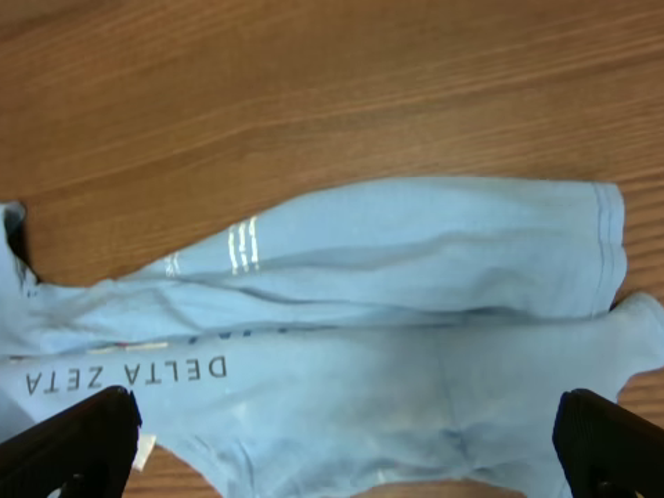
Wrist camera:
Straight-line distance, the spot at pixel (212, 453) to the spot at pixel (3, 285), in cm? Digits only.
23.1

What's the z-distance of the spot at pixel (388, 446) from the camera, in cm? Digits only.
31.4

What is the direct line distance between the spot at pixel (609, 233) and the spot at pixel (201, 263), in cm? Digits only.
29.5

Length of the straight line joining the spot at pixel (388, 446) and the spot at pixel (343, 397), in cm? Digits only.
4.5

